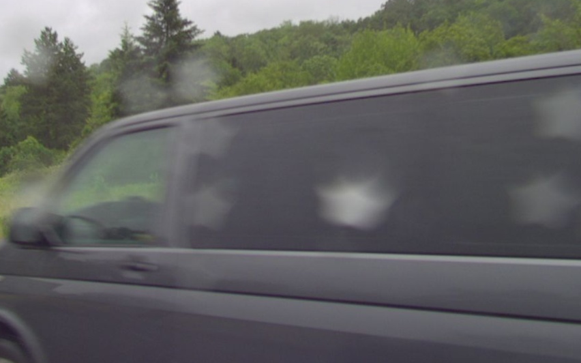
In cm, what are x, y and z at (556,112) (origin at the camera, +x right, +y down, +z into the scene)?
(2108, -532, 5801)

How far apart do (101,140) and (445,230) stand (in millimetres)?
61699

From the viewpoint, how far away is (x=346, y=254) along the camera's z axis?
36.6ft

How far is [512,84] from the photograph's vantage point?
5442cm

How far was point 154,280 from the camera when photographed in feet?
27.4

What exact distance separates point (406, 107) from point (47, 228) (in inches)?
1591

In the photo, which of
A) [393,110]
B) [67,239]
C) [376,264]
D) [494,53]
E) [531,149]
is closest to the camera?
[376,264]

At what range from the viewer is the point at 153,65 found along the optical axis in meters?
61.8

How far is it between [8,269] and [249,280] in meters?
3.66

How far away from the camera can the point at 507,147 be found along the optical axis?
171 feet

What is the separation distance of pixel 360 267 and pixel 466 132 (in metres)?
41.3

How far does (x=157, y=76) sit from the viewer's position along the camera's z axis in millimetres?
62940

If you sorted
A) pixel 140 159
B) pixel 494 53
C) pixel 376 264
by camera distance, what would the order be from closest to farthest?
pixel 376 264 → pixel 494 53 → pixel 140 159

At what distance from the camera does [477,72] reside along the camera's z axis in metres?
53.5

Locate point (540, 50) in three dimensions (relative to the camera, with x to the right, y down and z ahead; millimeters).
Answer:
(23824, -12314, 69733)

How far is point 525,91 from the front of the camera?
56977mm

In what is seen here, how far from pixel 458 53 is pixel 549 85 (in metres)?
17.7

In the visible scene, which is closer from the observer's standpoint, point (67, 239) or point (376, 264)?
point (376, 264)

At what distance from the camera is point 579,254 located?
2.08m

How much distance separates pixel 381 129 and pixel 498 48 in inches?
430

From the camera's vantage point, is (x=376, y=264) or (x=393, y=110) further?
(x=393, y=110)

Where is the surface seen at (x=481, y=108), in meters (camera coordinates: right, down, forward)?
(13.59, -5.08, 51.51)

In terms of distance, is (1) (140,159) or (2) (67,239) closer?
(2) (67,239)
